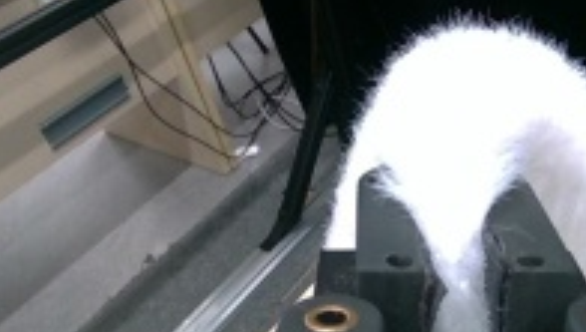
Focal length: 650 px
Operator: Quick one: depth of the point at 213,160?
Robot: About 175.0 cm.
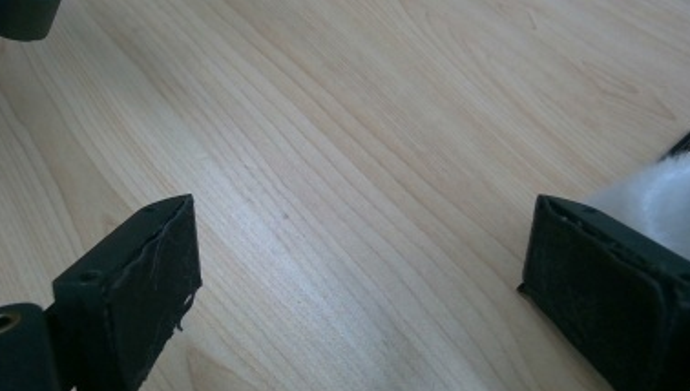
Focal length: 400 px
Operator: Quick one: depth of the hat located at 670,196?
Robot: About 12.5 cm.
